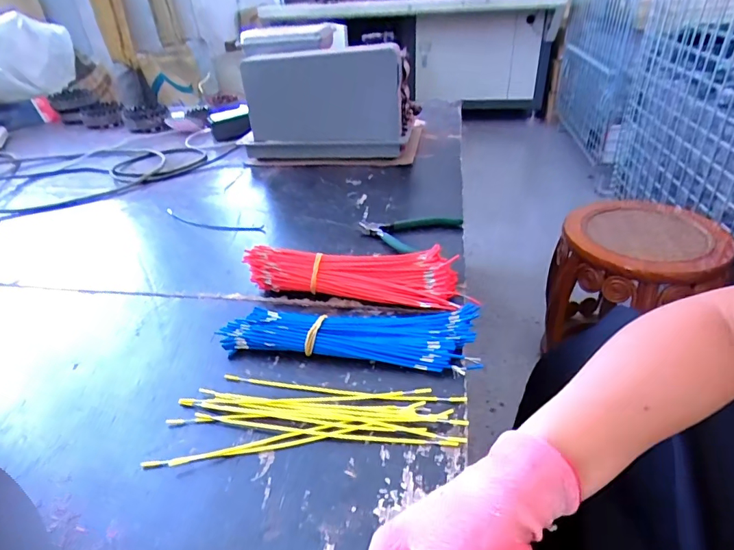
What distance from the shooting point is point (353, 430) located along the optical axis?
383 millimetres

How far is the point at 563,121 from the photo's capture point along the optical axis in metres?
2.287

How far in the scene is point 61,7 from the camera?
5.375 ft

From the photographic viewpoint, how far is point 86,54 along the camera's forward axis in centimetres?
166.1

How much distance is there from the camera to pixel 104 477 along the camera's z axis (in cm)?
36.5

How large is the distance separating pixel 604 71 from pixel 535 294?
1.072 m

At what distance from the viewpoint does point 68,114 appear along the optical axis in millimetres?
1262

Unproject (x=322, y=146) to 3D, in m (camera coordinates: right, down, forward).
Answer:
(-0.087, -0.249, 0.884)

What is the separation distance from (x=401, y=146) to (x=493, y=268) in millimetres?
820

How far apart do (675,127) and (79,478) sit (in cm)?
138.0

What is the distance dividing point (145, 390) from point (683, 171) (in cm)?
123.0

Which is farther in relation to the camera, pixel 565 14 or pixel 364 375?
pixel 565 14

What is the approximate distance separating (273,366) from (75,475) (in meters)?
0.182

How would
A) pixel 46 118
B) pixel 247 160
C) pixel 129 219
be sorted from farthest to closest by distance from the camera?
pixel 46 118, pixel 247 160, pixel 129 219

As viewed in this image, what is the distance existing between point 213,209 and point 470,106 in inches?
74.05

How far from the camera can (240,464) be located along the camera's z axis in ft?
1.217

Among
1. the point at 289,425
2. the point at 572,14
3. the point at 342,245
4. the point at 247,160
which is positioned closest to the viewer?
the point at 289,425

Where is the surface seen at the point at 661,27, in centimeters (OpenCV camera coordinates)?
(79.4, -66.9, 122.2)

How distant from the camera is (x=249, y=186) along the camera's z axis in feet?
2.810

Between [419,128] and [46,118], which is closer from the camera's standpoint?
[419,128]

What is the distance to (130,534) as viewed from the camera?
0.326 meters

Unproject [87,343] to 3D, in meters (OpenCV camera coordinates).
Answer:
(-0.305, 0.075, 0.497)
